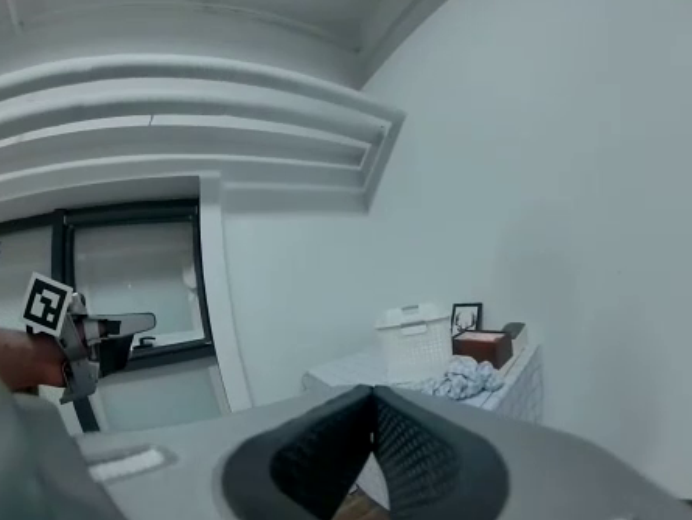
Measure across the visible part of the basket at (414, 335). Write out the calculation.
Physical span ≈ 22.9 cm
Opposite edges: (381, 348), (449, 337)
Span in pixels = √((449 − 381)² + (348 − 337)²) = 69 px
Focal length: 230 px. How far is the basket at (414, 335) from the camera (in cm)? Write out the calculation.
Depth = focal length × physical span ÷ span in pixels = 230 × 22.9 ÷ 69 = 76.3 cm
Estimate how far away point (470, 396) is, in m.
0.598
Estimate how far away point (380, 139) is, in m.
1.447
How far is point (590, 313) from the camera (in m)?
0.651
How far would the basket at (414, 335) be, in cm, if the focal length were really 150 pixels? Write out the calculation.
Depth = focal length × physical span ÷ span in pixels = 150 × 22.9 ÷ 69 = 49.8 cm
